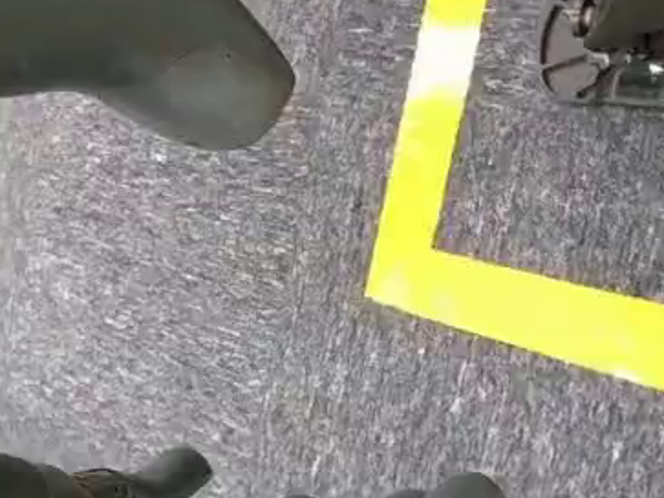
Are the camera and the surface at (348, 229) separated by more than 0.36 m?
yes
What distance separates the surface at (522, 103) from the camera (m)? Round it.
0.66 m
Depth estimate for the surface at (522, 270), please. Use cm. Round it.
64 cm
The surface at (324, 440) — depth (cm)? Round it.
75 cm
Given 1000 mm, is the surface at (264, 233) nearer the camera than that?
yes
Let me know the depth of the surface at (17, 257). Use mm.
1106 mm
